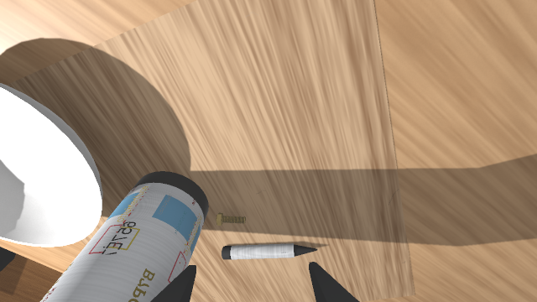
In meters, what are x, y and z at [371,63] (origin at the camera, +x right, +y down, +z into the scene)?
(0.062, -0.052, 0.155)

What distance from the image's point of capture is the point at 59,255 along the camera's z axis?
0.274 metres

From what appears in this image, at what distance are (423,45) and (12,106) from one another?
0.270 m

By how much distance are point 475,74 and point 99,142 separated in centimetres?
25.7

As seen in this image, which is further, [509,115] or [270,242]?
[270,242]

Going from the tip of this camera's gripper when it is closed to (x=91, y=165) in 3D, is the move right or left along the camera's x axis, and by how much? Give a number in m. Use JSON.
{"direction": "left", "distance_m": 0.106}

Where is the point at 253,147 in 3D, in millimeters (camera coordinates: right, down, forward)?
(-11, -2, 190)

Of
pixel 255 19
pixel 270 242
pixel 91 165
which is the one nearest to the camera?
pixel 255 19

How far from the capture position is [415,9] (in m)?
0.140

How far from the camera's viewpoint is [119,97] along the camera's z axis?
177 mm

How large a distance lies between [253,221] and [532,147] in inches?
8.19

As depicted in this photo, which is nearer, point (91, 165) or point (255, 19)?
point (255, 19)

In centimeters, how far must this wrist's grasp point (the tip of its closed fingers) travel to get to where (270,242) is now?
8.5

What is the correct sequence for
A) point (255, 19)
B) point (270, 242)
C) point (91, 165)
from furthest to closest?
point (270, 242)
point (91, 165)
point (255, 19)

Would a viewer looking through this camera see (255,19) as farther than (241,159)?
No

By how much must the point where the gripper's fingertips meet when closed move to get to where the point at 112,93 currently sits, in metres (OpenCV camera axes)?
(-0.096, -0.109, 0.019)

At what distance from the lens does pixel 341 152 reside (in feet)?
0.613

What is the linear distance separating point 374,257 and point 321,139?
135mm

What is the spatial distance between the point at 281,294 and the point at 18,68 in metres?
0.295

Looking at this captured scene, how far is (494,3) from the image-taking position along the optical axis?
0.136m

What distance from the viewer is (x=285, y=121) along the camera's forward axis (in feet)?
0.583

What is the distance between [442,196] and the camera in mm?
201

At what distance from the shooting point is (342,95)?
0.544ft

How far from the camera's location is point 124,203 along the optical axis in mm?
179

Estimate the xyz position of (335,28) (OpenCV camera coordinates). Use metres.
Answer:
(0.038, -0.069, 0.147)

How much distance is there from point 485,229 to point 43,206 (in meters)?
0.369
